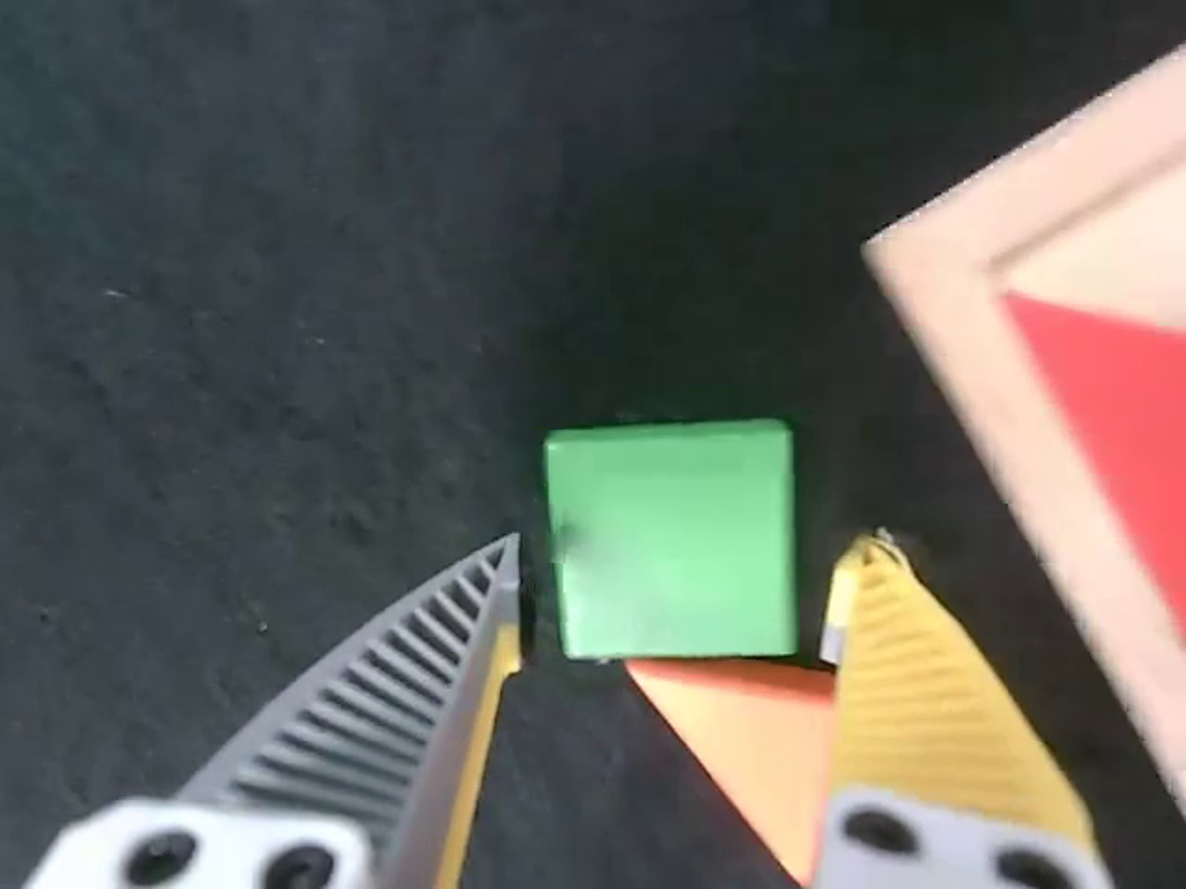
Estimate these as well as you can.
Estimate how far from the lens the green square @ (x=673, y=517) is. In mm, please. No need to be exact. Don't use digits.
one hundred twenty millimetres
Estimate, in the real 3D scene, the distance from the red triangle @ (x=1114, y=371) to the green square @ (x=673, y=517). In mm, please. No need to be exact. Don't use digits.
sixty millimetres
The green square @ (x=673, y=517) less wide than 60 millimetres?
yep
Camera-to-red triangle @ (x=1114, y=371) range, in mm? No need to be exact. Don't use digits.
one hundred ten millimetres
